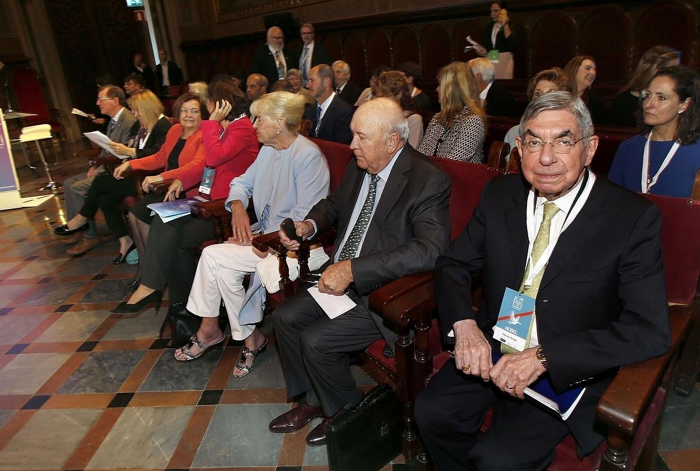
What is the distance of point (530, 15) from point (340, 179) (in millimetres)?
3819

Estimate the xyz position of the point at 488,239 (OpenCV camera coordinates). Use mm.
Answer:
(461, 13, 1604)

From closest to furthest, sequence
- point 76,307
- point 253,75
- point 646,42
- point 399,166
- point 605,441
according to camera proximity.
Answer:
point 605,441 < point 399,166 < point 76,307 < point 646,42 < point 253,75

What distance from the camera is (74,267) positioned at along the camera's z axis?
165 inches

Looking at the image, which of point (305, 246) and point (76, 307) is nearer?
point (305, 246)

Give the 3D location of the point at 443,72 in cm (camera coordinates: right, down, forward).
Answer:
(62, -107, 318)

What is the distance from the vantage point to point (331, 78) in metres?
4.32

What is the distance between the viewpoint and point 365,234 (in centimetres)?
204

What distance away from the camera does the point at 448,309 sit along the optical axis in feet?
5.26

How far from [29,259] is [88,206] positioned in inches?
32.9

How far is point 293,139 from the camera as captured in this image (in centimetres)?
262

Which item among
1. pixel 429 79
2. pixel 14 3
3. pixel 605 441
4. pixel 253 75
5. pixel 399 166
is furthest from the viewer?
pixel 14 3

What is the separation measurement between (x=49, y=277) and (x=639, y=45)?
5.69 m

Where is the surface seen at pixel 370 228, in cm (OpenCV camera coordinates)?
(9, -3, 201)

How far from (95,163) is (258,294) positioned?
7.95 ft

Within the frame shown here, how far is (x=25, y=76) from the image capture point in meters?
9.34

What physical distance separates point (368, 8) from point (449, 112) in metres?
4.81

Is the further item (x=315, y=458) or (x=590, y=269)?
(x=315, y=458)

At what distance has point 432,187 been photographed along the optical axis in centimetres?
190

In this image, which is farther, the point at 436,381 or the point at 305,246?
the point at 305,246

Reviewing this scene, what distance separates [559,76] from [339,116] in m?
1.74

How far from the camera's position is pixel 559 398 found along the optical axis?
54.4 inches

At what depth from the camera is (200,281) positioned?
2557 mm
